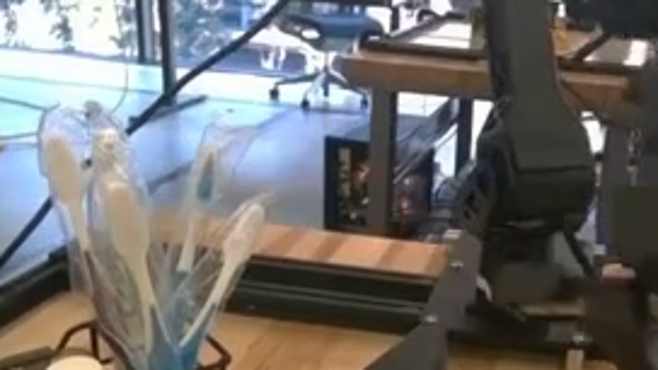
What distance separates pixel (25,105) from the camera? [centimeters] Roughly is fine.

438 centimeters, roughly.

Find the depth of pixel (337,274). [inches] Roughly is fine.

26 inches or so.

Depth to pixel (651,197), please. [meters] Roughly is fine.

The camera is 0.30 meters from pixel (651,197).

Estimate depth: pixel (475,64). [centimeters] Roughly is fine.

I'd estimate 184 centimeters.

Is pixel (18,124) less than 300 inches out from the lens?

yes

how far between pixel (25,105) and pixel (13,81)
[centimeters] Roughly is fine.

49 centimeters

